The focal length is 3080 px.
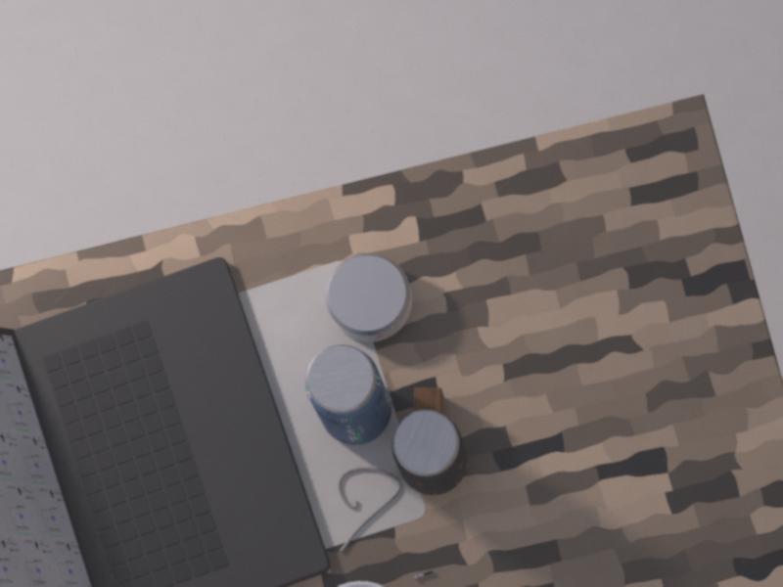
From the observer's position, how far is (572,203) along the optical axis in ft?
10.165

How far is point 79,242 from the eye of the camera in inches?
159.03

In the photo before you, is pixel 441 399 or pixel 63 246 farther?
pixel 63 246

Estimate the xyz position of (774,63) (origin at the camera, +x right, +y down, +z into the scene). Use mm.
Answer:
(499, -300, 4014)

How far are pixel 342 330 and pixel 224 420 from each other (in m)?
0.147

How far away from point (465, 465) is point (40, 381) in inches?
17.23

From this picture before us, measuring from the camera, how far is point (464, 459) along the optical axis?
2.995m

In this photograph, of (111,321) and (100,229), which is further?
(100,229)

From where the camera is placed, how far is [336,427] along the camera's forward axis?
117.13 inches

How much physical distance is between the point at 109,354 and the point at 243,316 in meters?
0.140

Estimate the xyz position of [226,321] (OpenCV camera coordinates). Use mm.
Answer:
(-165, 28, 3088)

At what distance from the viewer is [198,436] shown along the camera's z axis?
3060 millimetres

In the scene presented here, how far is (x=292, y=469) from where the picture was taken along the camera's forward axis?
3.043 m

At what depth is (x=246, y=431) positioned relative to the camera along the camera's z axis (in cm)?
305.7

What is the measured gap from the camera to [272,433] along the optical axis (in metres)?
3.054

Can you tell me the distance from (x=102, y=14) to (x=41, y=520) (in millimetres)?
1271

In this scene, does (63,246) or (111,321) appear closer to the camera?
(111,321)
